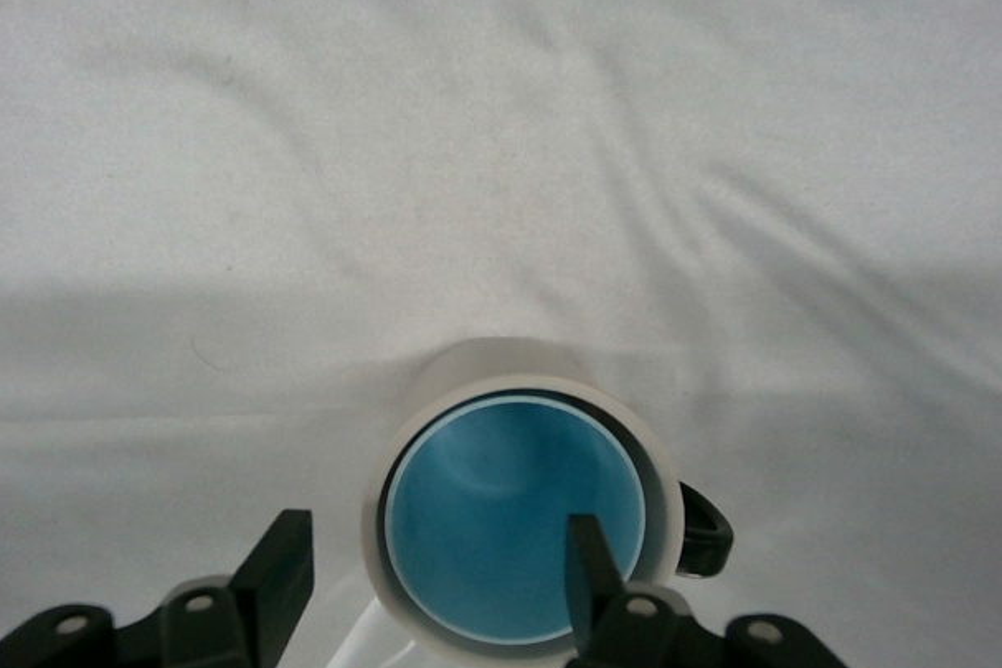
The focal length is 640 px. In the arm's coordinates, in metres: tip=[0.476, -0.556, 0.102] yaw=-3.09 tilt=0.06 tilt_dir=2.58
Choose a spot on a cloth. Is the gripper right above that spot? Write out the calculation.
Cloth: at (269, 157)
Where the gripper would land: (442, 447)
Error right in the picture ~ -0.064 m
Error up in the picture ~ 0.114 m
Picture right, in the arm's axes = (cos(yaw), sin(yaw)) = (cos(-3.09), sin(-3.09)) = (-0.999, -0.052)
Picture up, in the arm's axes = (-sin(yaw), cos(yaw)) = (0.052, -0.999)
Move = error right * picture right + error up * picture up = -0.064 * (-0.999, -0.052) + 0.114 * (0.052, -0.999) = (0.070, -0.111) m
Target = tip + move = (0.476, -0.556) + (0.070, -0.111) = (0.546, -0.667) m
Length of the move = sqrt(0.070**2 + (-0.111)**2) = 0.131 m
Lined up (within 0.02 m)? 0.131 >= 0.02, so no
